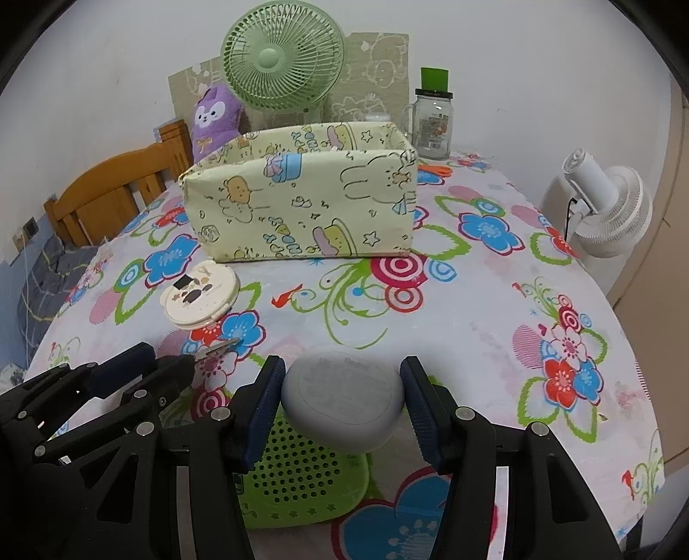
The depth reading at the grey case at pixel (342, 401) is 3.8 inches.
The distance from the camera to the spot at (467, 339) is 6.6 inches.
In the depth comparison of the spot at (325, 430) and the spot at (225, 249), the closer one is the spot at (325, 430).
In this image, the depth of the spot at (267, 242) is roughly 8.7 inches.
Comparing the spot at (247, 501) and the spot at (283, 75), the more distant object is the spot at (283, 75).
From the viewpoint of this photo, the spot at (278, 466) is 4.5 inches away.
